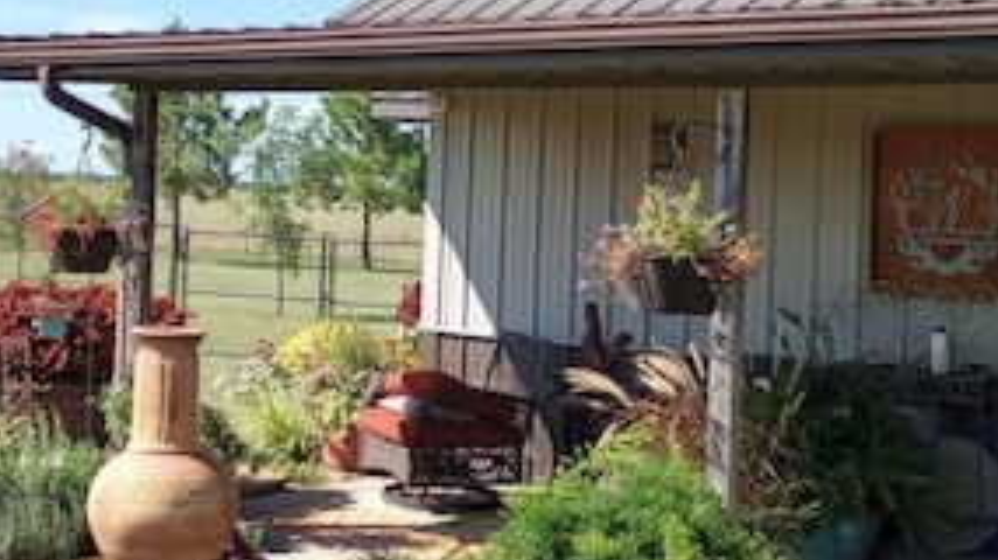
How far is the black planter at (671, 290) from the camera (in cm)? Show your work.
Edge pixels: (637, 286), (715, 286)
Actual size: about 30.2 cm
Apparent size = 715 - 637 = 78 px
Focal length: about 1610 px
Distance from the camera = focal length * actual size / apparent size = 1610 * 30.2 / 78 = 623.4 cm
